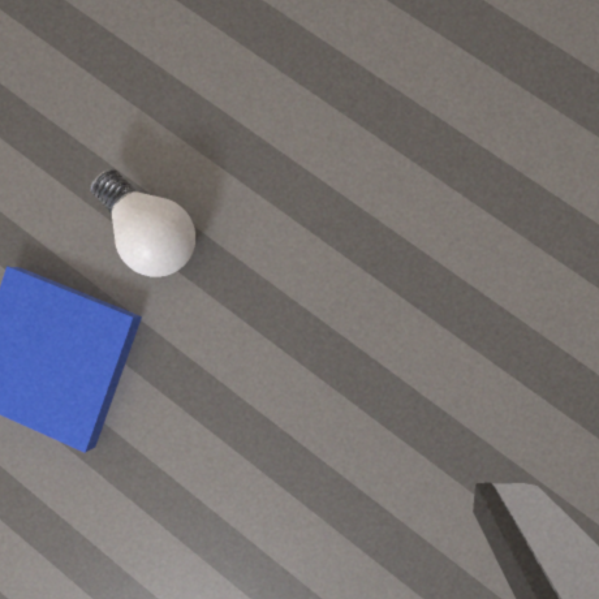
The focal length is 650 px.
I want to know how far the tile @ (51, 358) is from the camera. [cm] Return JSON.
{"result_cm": 23.3}
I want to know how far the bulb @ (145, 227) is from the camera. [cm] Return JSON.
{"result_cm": 20.9}
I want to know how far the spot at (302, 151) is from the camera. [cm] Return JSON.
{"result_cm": 22.9}
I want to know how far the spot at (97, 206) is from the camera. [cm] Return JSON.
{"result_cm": 23.9}
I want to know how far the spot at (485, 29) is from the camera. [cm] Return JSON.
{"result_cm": 22.0}
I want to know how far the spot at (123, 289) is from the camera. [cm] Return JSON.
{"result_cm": 23.8}
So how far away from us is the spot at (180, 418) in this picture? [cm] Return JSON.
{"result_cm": 23.5}
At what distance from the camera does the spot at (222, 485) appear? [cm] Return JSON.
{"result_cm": 23.3}
